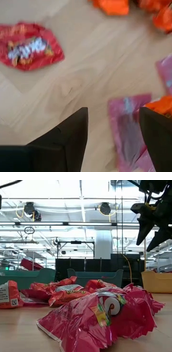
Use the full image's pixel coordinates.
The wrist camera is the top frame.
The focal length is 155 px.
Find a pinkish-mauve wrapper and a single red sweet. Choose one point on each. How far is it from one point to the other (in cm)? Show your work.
Pinkish-mauve wrapper: at (124, 129), depth ≈ 20.9 cm
Single red sweet: at (23, 45), depth ≈ 17.5 cm
Difference across the image ≈ 15.9 cm
Depth difference = 20.9 - 17.5 = 3.4 cm
Distance = √(difference across the image² + depth difference²) = √(15.9² + 3.4²) = 16.3 cm
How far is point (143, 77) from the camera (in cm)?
21.0
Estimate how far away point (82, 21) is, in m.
0.20
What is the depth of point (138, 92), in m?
0.21
